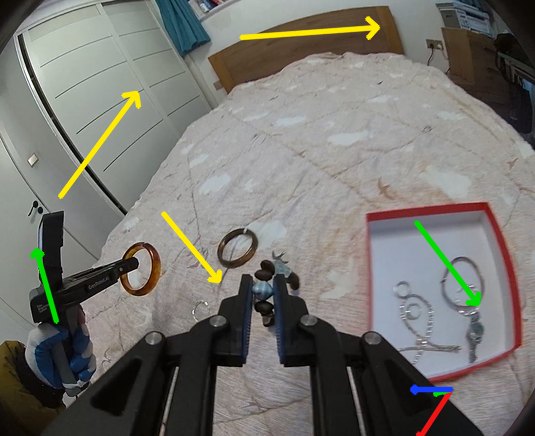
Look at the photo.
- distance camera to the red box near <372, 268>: 23.6 cm
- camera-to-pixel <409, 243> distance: 23.2 cm
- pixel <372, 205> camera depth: 29.8 cm
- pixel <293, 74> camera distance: 105.9 cm
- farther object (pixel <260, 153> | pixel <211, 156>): pixel <211, 156>
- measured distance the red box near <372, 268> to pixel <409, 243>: 6.6 cm
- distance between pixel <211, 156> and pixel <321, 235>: 55.3 cm
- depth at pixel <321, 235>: 29.8 cm
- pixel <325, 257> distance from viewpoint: 27.2 cm
